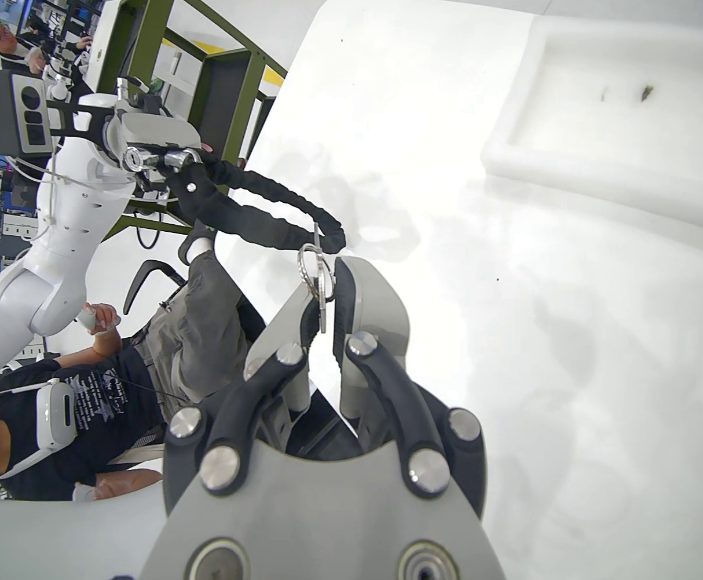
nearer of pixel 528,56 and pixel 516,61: pixel 528,56
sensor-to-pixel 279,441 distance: 8.3 cm
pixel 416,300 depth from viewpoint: 38.7 cm
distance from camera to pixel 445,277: 36.6 cm
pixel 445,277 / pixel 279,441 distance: 32.3 cm
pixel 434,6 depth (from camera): 36.3 cm
